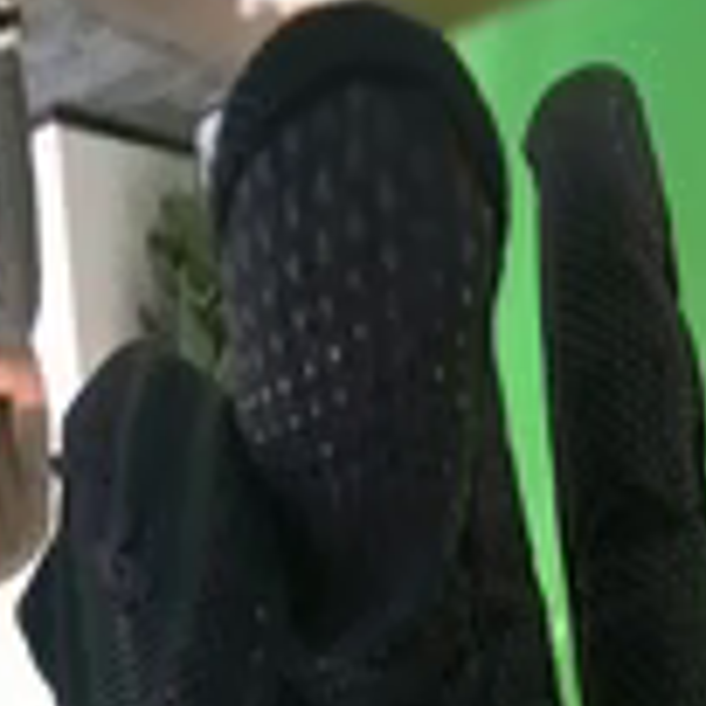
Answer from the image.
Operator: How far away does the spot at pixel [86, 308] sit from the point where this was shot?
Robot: roughly 9.2 ft
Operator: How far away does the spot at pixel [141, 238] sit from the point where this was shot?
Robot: roughly 9.8 ft
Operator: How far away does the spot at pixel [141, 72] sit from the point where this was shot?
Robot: roughly 8.9 ft
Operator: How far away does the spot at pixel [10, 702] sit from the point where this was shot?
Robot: roughly 9.7 ft
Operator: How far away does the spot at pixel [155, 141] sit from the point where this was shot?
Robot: roughly 10.0 ft
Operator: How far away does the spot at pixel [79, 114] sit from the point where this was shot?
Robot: roughly 9.4 ft
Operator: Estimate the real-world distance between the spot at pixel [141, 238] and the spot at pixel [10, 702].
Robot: roughly 3.5 ft
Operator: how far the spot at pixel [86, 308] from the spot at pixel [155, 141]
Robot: roughly 1.5 ft
